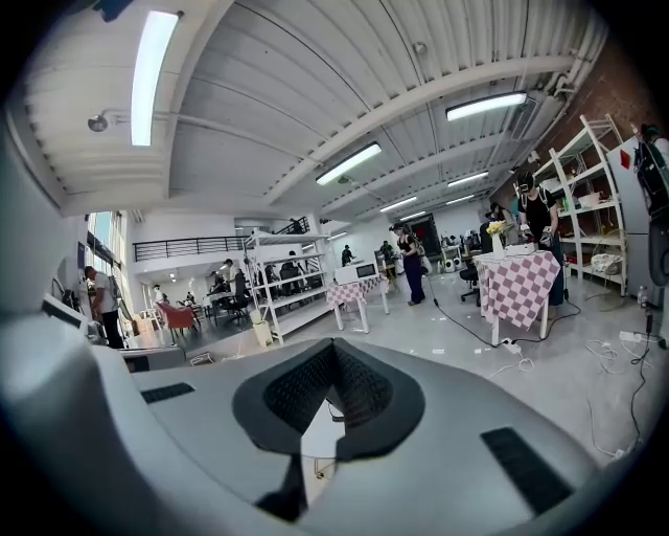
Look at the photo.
Guess how far pixel 358,287 is from the lens.
A: 125 cm
B: 210 cm
B
Say the depth of pixel 409,136.
A: 110 cm
B: 208 cm
B
Pixel 450,218 closer than pixel 327,336?
A: No
B: Yes
A
closest to cam between pixel 255,325 and pixel 428,334?
A: pixel 428,334
B: pixel 255,325
A
Find the real distance, not the image one, between pixel 428,334 and pixel 409,136.
A: 1773 cm
B: 302 cm
C: 983 cm
D: 545 cm
B
